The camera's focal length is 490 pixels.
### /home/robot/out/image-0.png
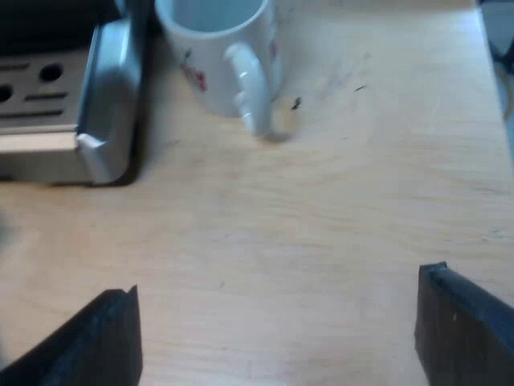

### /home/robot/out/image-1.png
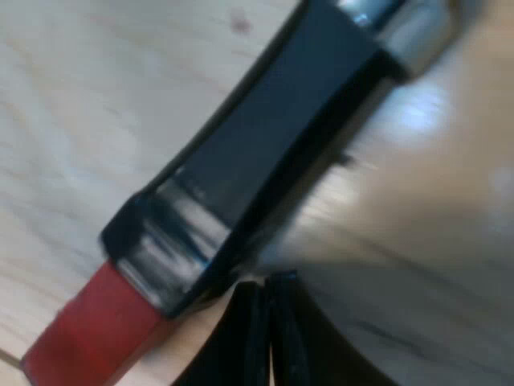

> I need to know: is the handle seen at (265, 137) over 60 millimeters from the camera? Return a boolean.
True
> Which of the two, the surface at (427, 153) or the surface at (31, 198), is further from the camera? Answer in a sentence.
The surface at (31, 198) sits farther back.
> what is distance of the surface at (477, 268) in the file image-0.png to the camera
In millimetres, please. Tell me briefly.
Estimated at 337 millimeters.
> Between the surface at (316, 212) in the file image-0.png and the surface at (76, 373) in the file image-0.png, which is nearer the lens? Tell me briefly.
The surface at (76, 373) in the file image-0.png.
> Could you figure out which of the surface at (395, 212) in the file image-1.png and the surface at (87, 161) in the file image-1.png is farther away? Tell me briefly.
the surface at (87, 161) in the file image-1.png
